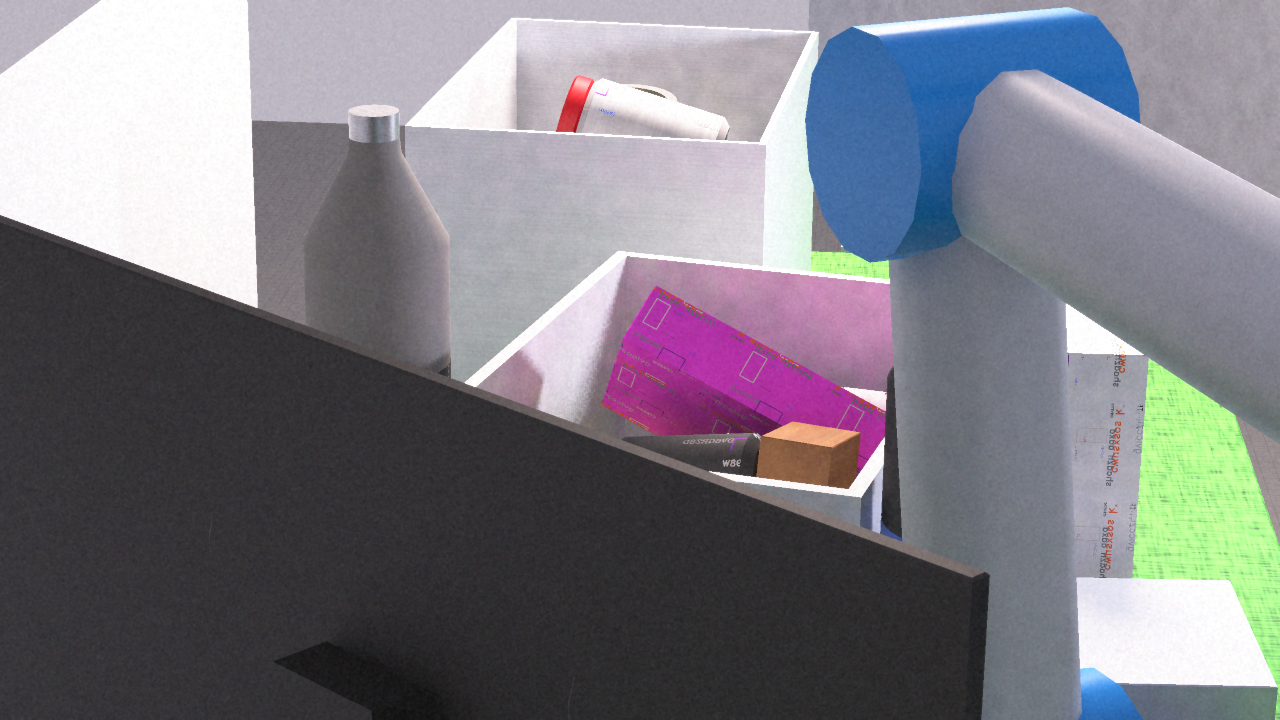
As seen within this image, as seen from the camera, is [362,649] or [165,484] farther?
[165,484]

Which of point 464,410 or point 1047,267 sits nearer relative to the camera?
point 464,410

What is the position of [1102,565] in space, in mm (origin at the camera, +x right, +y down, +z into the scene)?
(287, 127, 1710)

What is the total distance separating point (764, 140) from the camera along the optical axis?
194.5cm

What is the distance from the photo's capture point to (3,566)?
1162 mm

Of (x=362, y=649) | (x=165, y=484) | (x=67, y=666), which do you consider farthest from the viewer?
(x=67, y=666)

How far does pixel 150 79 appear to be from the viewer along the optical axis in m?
2.12

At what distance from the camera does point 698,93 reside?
2.32 m

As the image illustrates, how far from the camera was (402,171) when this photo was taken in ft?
5.37

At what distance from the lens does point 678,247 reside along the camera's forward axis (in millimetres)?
1968

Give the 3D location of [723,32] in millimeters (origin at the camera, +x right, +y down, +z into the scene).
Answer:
(70, -273, 2296)

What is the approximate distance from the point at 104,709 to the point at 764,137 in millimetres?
929

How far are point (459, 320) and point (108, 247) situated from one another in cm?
26.4

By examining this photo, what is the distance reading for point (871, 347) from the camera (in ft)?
5.94

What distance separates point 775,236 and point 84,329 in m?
1.02

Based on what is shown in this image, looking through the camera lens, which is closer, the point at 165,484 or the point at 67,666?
the point at 165,484

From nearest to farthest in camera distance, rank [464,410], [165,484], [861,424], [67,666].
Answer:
1. [464,410]
2. [165,484]
3. [67,666]
4. [861,424]

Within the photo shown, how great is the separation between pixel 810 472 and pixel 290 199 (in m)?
4.20

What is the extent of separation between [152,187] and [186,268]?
5.20 inches

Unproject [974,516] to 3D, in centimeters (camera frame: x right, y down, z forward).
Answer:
(14.0, 6.5, 115.1)

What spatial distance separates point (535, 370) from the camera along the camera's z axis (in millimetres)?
1692

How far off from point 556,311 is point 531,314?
27.4 cm

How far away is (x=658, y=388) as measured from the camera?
164.1cm
